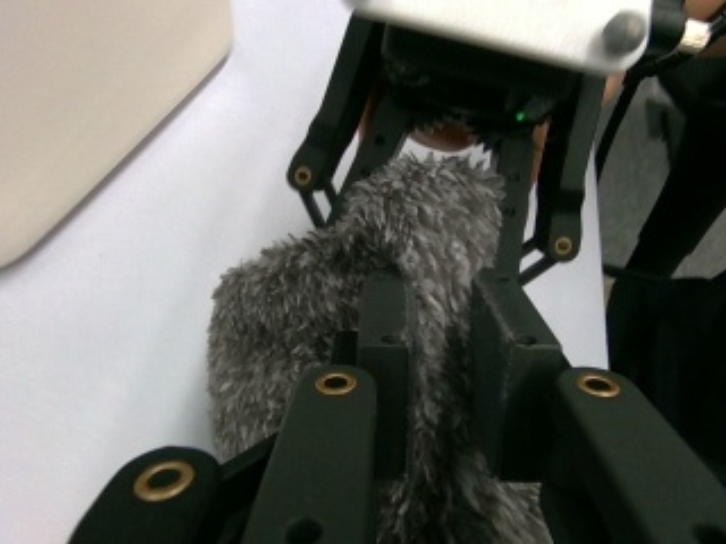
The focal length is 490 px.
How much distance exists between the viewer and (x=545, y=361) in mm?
75

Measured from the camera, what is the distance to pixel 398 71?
5.63 inches

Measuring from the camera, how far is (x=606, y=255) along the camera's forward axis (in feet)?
3.74

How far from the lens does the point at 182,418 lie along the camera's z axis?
24.0 centimetres

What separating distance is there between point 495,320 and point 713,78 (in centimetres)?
38.2

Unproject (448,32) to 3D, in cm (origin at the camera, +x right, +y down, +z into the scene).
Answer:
(2.0, -5.7, 11.5)

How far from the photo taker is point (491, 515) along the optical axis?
8.7 cm

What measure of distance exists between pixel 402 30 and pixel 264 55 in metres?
0.27

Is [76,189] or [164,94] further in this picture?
[164,94]

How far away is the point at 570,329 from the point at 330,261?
0.661 feet

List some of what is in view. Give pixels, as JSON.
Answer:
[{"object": "fur", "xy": [366, 259]}]

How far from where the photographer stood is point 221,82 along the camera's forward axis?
14.03 inches

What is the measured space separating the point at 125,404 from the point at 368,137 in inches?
7.06

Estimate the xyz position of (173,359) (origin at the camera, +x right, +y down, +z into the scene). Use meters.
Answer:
(-0.095, 0.044, 0.254)

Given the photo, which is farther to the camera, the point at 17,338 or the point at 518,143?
the point at 17,338

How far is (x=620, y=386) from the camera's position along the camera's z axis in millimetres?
69

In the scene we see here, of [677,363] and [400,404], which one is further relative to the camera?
[677,363]

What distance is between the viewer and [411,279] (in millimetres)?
99
